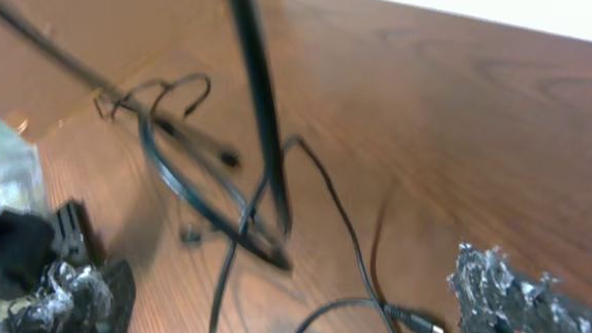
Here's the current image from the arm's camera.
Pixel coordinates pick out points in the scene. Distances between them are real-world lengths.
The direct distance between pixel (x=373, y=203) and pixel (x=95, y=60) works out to 80.8 cm.
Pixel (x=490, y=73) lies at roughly 51.2 cm from the camera.
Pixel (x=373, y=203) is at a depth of 43.7 cm.
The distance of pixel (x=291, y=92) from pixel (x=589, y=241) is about 47.1 cm.
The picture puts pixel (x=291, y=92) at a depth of 63.4 cm.
